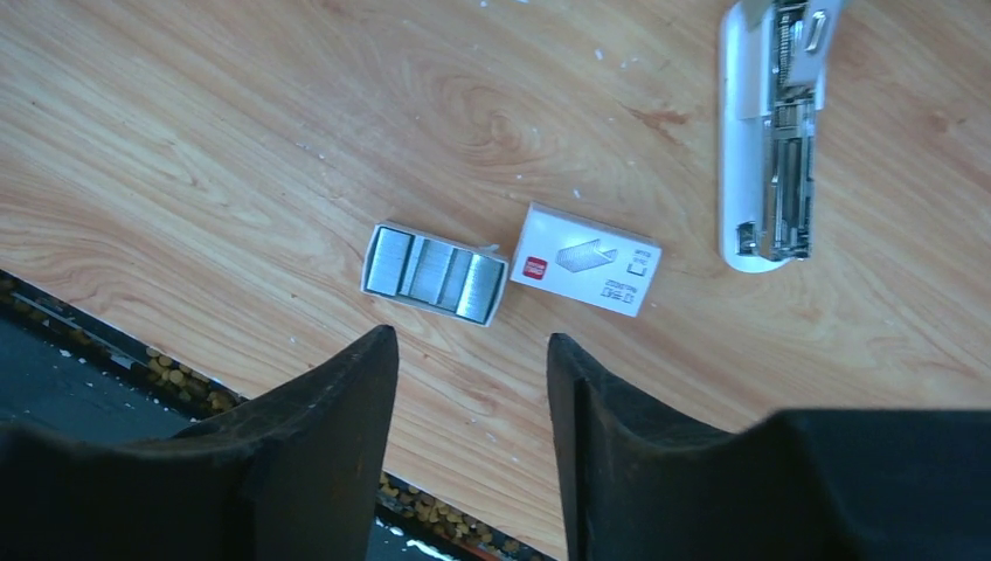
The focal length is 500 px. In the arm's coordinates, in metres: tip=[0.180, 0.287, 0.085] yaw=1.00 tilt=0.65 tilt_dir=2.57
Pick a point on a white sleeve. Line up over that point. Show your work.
White sleeve: pixel (587, 260)
Going straight down, the gripper lands at: (477, 288)
Offset right in the picture ≈ 0.044 m
Offset up in the picture ≈ 0.013 m
Picture right, in the arm's axes = (cos(yaw), sin(yaw)) = (cos(1.00), sin(1.00)) = (0.540, 0.841)
Picture up, in the arm's axes = (-sin(yaw), cos(yaw)) = (-0.841, 0.540)
Move = offset right * picture right + offset up * picture up = 0.044 * (0.540, 0.841) + 0.013 * (-0.841, 0.540) = (0.013, 0.044) m
New position = tip + move = (0.180, 0.287) + (0.013, 0.044) = (0.193, 0.331) m
Distance to move = sqrt(0.013^2 + 0.044^2) = 0.046 m
Lined up before moving (within 0.02 m)? 0.046 >= 0.02, so no
